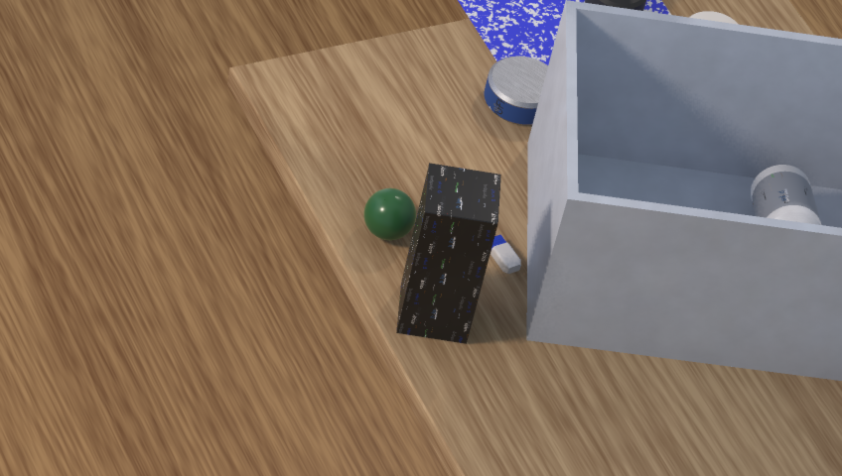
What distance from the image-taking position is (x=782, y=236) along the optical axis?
2.917 m

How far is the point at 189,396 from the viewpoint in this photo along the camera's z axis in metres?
3.742

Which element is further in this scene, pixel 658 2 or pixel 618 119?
pixel 658 2

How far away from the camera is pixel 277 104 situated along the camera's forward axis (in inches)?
127.06

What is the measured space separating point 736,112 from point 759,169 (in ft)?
0.310

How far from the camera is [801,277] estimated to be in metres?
2.961

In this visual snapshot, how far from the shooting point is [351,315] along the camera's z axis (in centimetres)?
388.3

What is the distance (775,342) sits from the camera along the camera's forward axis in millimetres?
3036

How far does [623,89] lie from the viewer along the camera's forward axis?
3172mm

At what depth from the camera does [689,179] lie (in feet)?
10.653

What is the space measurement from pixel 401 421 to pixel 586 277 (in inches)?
33.37

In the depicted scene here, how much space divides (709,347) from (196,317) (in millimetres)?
997

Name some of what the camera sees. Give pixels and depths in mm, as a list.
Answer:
- box (449, 253): 2928 mm
- can (515, 88): 3255 mm

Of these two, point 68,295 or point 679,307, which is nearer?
point 679,307

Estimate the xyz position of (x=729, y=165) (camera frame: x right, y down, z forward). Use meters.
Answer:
(0.350, -0.083, 3.253)

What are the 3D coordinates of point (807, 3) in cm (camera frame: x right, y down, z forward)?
(60.5, -36.8, 447.9)

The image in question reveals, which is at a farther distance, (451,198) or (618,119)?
(618,119)

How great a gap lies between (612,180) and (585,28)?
0.206 m
